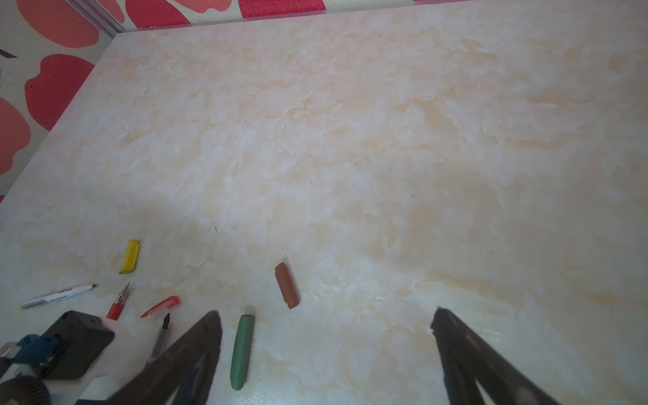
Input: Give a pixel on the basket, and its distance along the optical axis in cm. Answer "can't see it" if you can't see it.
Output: can't see it
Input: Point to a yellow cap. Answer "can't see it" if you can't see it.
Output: (129, 257)
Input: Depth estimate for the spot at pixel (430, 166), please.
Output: It's roughly 24.8 cm from the lens.
